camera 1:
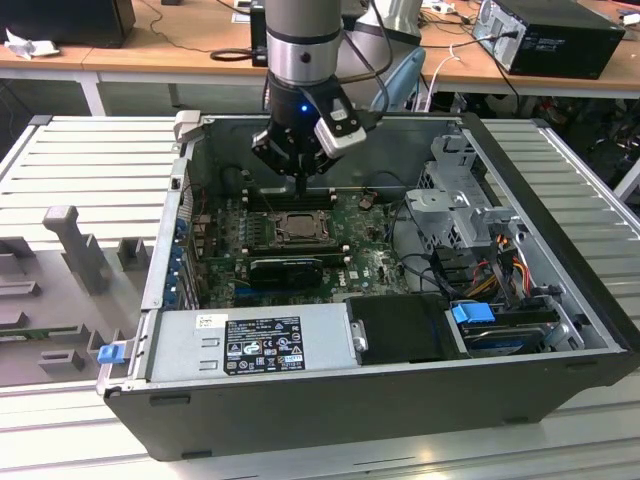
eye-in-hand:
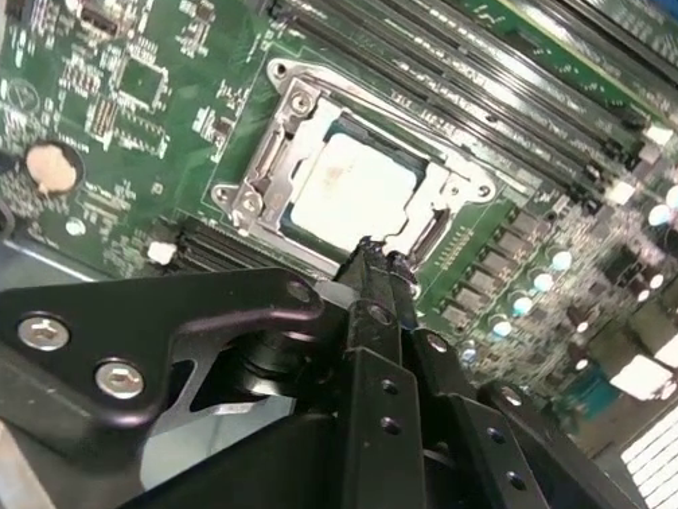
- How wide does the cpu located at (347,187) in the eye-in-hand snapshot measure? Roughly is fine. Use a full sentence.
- Width-wise, the cpu located at (347,187) in the eye-in-hand snapshot comes in at 4 cm.
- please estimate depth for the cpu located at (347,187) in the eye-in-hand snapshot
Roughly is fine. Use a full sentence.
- The distance between the lens and the cpu located at (347,187) in the eye-in-hand snapshot is 21 cm.
